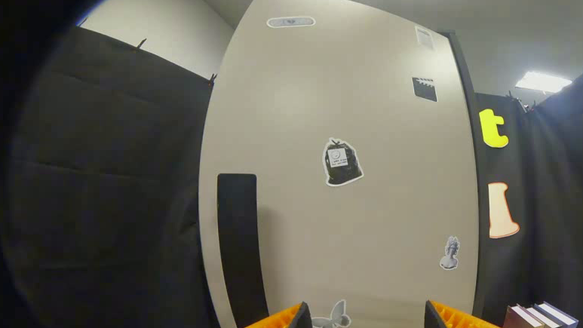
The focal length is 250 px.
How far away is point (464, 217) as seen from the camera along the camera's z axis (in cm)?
26.1

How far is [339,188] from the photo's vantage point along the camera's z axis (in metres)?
0.242

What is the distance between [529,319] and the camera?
21.9 centimetres

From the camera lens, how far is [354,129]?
0.260 meters

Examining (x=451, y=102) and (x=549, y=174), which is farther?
(x=549, y=174)

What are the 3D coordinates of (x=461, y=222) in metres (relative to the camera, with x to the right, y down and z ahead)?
(0.229, 0.088, 0.259)

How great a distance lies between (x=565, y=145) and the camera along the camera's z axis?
1.833ft

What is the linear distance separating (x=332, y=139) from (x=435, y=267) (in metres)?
0.222

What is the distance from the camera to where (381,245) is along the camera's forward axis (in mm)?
235

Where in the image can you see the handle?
(240, 244)

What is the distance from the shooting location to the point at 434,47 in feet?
1.072

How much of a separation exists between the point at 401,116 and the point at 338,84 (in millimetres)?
92

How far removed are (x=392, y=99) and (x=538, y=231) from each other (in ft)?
3.581

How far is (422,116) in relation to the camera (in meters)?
0.284

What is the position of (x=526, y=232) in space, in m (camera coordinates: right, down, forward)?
(1.038, 0.324, 0.657)

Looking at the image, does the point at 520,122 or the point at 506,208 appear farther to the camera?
the point at 520,122

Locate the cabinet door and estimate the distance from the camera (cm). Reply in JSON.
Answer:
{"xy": [342, 206], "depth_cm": 23.8}

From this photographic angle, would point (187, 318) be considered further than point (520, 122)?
No

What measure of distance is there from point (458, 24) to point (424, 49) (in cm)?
251.4
